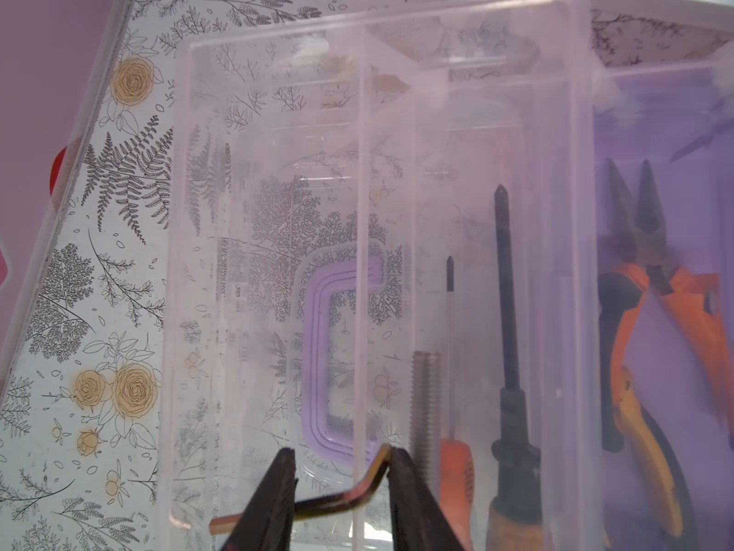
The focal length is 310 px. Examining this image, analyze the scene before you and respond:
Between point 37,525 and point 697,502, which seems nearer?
point 697,502

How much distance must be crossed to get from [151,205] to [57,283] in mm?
104

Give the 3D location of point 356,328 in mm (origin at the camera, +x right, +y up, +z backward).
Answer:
(-8, -36, -217)

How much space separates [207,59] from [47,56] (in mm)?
157

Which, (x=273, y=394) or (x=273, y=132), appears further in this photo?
(x=273, y=132)

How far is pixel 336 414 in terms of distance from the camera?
213 mm

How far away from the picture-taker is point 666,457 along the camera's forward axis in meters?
0.19

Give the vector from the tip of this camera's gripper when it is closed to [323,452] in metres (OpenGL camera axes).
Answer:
(-0.023, -0.062, -0.119)

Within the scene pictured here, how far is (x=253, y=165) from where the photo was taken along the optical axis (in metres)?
0.24

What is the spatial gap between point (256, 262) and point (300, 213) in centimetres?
4.8

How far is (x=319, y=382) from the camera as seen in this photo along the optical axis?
0.22 m

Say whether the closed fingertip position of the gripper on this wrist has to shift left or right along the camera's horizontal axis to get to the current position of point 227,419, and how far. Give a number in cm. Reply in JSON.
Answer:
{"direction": "left", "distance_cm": 9.6}

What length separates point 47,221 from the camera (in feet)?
0.96

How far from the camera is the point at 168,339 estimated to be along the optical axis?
228 millimetres

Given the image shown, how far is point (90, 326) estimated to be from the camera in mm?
234

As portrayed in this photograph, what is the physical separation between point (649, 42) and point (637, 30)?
1.1 centimetres

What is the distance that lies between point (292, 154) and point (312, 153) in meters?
0.02

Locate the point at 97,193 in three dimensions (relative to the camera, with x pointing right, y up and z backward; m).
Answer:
(-0.227, 0.065, -0.246)

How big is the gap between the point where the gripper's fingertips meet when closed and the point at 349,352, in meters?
0.13

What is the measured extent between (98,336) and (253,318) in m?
0.13

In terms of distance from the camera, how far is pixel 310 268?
0.741ft

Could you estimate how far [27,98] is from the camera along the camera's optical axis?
0.26m

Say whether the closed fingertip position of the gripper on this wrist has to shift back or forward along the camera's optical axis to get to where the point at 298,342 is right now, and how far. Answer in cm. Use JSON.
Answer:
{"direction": "forward", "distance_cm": 12.9}

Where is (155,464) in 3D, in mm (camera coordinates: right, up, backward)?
(-162, -135, -218)

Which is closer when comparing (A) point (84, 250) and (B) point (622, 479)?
(B) point (622, 479)
